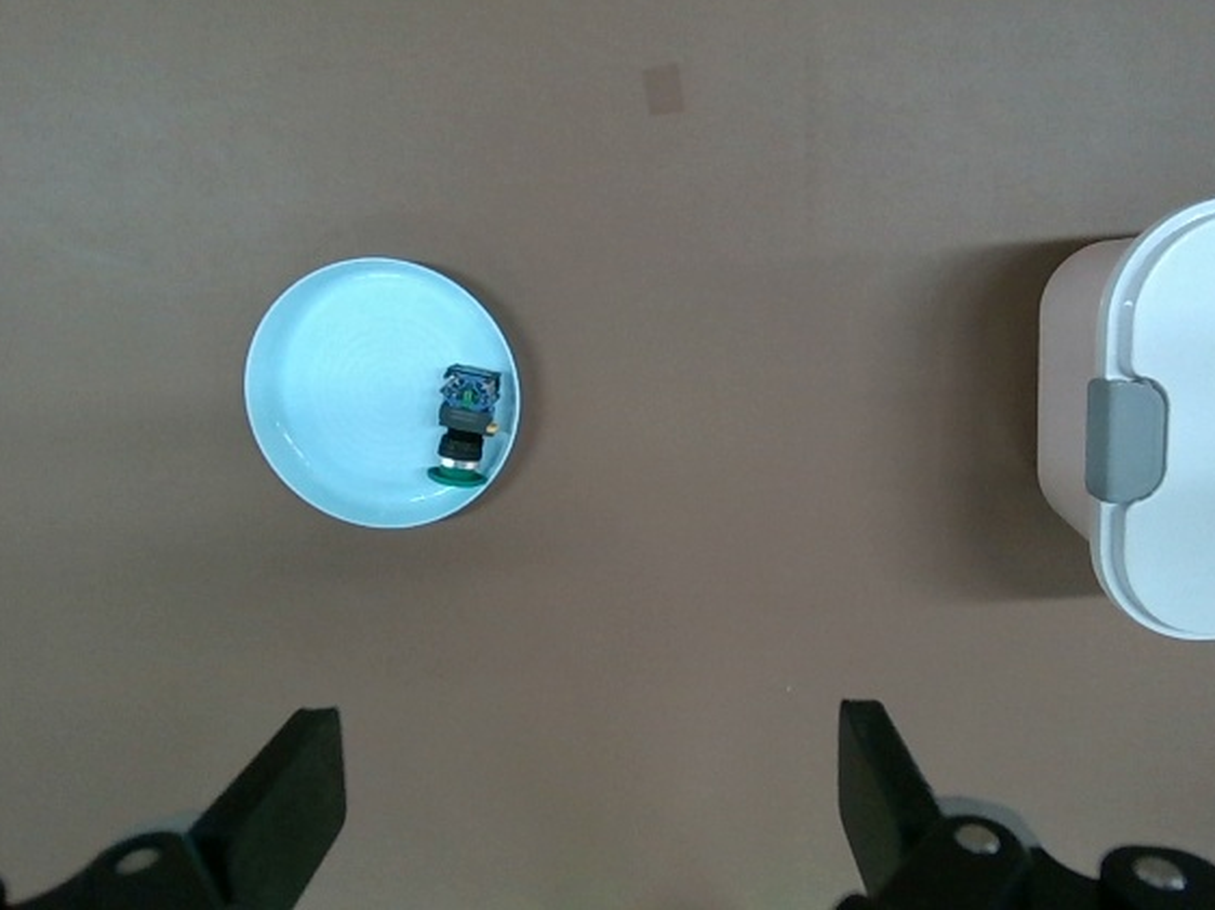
Say the depth of the blue plate at (351, 353).
Looks like 57.8 cm.
I'm about to grab the blue plate at (351, 353). How wide is it?
Approximately 18.6 cm.
